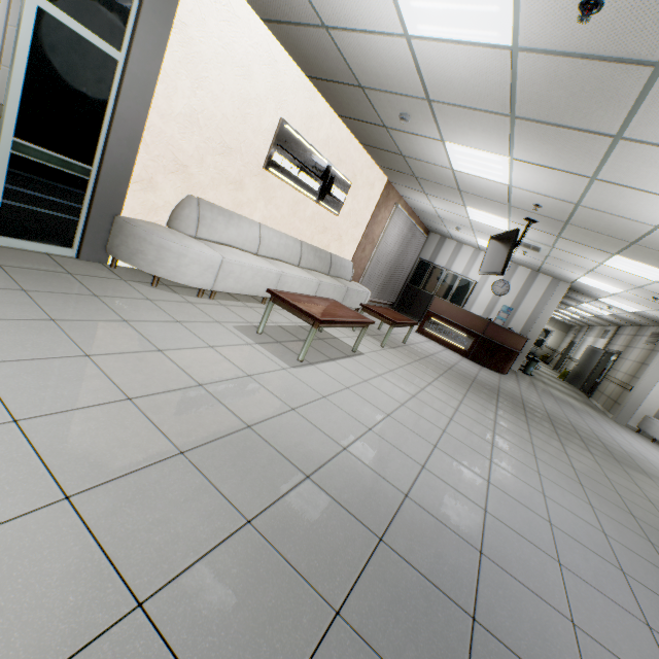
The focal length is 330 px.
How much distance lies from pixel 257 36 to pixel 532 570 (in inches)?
229

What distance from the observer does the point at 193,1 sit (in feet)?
10.9

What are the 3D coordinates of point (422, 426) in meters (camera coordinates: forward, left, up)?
(3.34, -0.94, -0.99)

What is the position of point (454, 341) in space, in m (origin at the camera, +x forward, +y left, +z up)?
(9.16, -3.48, -0.33)

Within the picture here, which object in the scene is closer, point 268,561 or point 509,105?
point 268,561

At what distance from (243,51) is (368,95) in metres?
1.67

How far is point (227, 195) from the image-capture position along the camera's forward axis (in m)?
4.73

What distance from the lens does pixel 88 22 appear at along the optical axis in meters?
2.87

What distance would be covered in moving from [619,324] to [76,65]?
18855 millimetres

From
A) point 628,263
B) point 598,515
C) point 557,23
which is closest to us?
point 557,23

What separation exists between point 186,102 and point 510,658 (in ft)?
17.0

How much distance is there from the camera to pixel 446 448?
3096mm

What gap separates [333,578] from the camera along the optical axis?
4.59ft

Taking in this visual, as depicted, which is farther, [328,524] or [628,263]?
[628,263]

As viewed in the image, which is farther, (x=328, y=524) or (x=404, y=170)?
(x=404, y=170)

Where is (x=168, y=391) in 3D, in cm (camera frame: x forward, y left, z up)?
(210, 103, -40)

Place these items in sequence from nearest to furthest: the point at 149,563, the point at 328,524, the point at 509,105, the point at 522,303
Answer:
1. the point at 149,563
2. the point at 328,524
3. the point at 509,105
4. the point at 522,303

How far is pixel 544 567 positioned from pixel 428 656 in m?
1.27

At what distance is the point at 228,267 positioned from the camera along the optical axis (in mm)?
4152

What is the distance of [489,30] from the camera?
264cm

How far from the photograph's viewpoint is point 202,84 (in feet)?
12.4

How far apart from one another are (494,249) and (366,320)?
4.06 m

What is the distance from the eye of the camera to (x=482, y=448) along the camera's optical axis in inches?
137
